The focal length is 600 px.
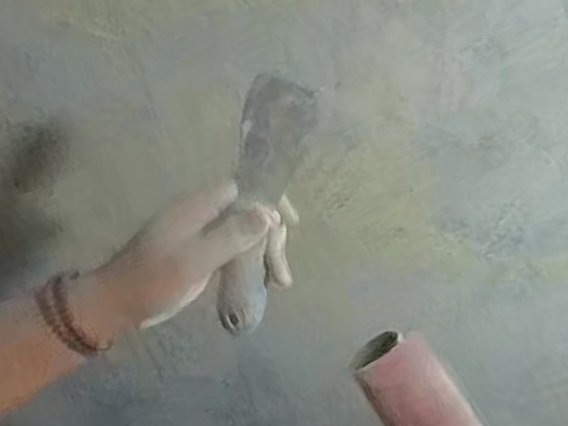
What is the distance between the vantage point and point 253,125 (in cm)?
36.1

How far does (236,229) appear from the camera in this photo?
0.370 m

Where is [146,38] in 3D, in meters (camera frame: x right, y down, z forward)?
(-0.097, -0.124, 0.426)

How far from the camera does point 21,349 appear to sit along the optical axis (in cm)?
39.2

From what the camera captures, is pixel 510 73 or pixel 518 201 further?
pixel 518 201

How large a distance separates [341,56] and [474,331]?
0.367 meters

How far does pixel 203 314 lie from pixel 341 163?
0.498 metres

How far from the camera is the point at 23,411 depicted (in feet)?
2.935

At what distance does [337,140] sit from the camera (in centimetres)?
46.1

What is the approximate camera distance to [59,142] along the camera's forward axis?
541 millimetres

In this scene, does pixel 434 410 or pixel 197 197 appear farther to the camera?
pixel 197 197

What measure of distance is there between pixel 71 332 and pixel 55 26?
21.9 centimetres

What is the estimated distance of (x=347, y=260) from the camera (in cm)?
56.7

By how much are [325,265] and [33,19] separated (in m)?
0.324

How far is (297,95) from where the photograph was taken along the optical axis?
1.124 feet

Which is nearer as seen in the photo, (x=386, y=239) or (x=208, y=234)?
(x=208, y=234)

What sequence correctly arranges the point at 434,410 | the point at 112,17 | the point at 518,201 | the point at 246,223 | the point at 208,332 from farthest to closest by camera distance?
the point at 208,332
the point at 518,201
the point at 112,17
the point at 246,223
the point at 434,410

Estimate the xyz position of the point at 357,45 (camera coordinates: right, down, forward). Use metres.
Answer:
(0.048, -0.110, 0.394)

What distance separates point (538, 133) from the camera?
42.1 centimetres

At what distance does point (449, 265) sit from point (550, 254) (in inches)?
3.44

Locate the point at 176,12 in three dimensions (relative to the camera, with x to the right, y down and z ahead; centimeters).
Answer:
(-7.2, -13.5, 40.2)

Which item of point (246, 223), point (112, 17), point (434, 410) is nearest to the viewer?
point (434, 410)

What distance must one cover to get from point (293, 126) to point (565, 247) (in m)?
0.284
